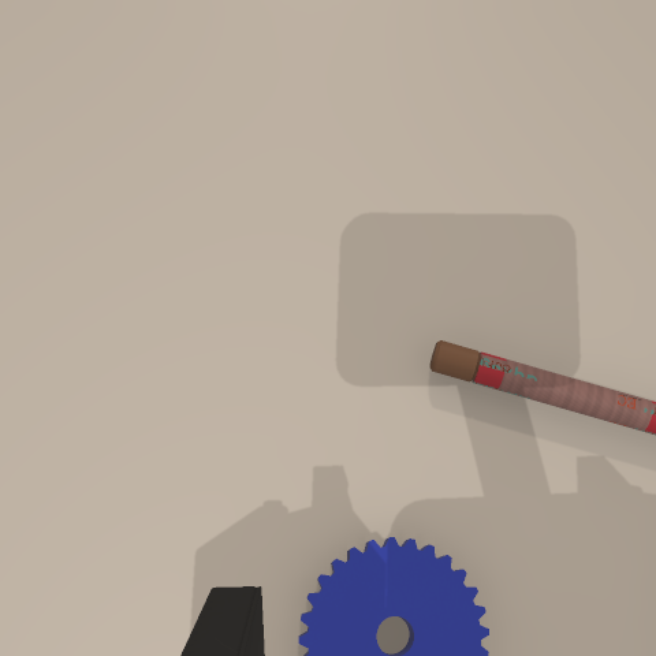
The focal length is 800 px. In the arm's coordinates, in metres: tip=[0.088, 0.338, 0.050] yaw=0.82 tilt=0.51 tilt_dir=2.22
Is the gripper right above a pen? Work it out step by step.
Pen: at (632, 412)
Where the gripper would land: (389, 623)
Offset right in the picture ≈ 0.074 m
Offset up in the picture ≈ 0.058 m
Picture right, in the arm's axes = (cos(yaw), sin(yaw)) = (cos(0.82), sin(0.82)) = (0.682, 0.731)
Picture up, in the arm's axes = (-sin(yaw), cos(yaw)) = (-0.731, 0.682)
Move = offset right × picture right + offset up × picture up = 0.074 × (0.682, 0.731) + 0.058 × (-0.731, 0.682) = (0.008, 0.094) m
New position = tip + move = (0.088, 0.338) + (0.008, 0.094) = (0.096, 0.432) m
Length of the move = √(0.008² + 0.094²) = 0.094 m
Lined up (within 0.02 m)? 0.094 ≥ 0.02, so no
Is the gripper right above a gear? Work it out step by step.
Gear: at (388, 593)
Where the gripper would land: (389, 623)
Offset right in the picture ≈ -0.002 m
Offset up in the picture ≈ 0.008 m
Picture right, in the arm's axes = (cos(yaw), sin(yaw)) = (cos(0.82), sin(0.82)) = (0.682, 0.731)
Picture up, in the arm's axes = (-sin(yaw), cos(yaw)) = (-0.731, 0.682)
Move = offset right × picture right + offset up × picture up = -0.002 × (0.682, 0.731) + 0.008 × (-0.731, 0.682) = (-0.007, 0.004) m
New position = tip + move = (0.088, 0.338) + (-0.007, 0.004) = (0.081, 0.342) m
Length of the move = √((-0.007)² + 0.004²) = 0.008 m
Lined up (within 0.02 m)? 0.008 < 0.02, so yes
